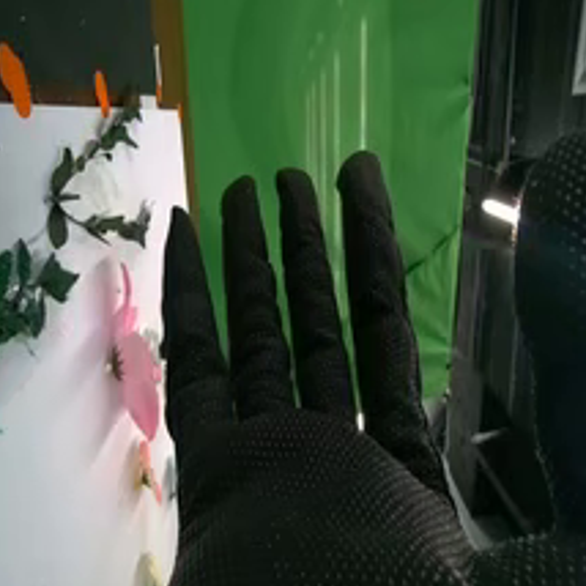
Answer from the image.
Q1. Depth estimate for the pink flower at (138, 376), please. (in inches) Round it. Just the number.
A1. 10

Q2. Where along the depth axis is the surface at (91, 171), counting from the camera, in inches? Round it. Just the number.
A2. 9

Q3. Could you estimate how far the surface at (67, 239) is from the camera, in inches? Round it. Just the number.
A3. 8

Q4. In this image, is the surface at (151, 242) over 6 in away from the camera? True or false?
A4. True

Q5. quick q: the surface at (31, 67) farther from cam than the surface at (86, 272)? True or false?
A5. False

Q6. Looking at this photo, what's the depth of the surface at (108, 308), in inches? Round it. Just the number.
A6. 10

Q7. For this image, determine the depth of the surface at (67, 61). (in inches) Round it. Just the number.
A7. 9

